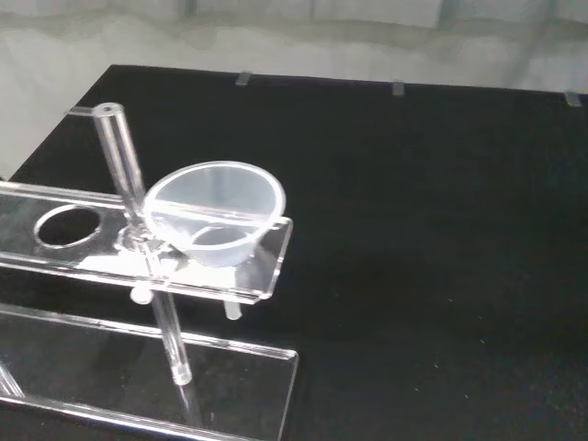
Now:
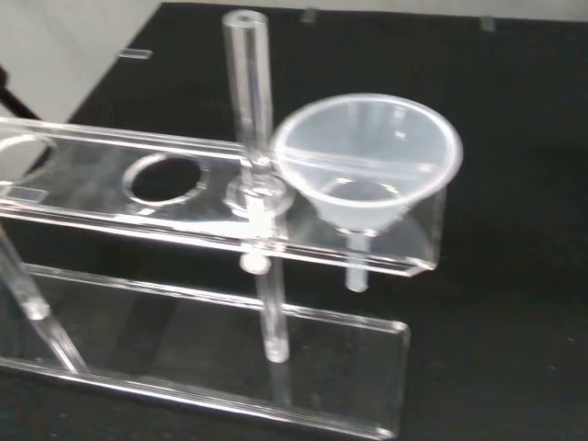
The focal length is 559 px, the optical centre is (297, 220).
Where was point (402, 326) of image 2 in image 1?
[293, 354]
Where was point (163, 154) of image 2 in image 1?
[70, 206]
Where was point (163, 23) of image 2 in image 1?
[113, 84]
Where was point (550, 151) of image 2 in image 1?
[441, 199]
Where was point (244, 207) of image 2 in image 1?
[130, 249]
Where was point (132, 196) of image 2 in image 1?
[39, 240]
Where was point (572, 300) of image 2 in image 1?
[441, 328]
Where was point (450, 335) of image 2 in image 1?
[335, 359]
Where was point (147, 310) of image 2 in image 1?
[72, 341]
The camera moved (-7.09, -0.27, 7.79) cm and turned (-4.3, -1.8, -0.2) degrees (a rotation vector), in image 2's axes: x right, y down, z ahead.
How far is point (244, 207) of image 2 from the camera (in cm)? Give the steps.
Same point in image 1: (130, 249)
Lens distortion: small
Without the rotation = (130, 249) rotated by (4.3, 1.8, 0.2) degrees = (149, 206)
Parallax in x = 149 - 244 = -95 px
Pixels from centre = 149 - 297 = -148 px
Depth = (focal length * move right - pixels from centre * move ahead) / parallax = (559 * (-7.09) - (-148) * 7.79) / (-95) = (-3963.31 - (-1152.92)) / (-95) = -2810.39 / (-95) = 29.6 cm
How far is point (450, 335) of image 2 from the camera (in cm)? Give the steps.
Same point in image 1: (335, 359)
Lens distortion: small
Without the rotation = (335, 359) rotated by (4.3, 1.8, 0.2) degrees = (352, 316)
Parallax in x = 352 - 450 = -98 px
Pixels from centre = 352 - 297 = 55 px
Depth = (focal length * move right - pixels from centre * move ahead) / parallax = (559 * (-7.09) - 55 * 7.79) / (-98) = (-3963.31 - 428.45) / (-98) = -4391.76 / (-98) = 44.8 cm
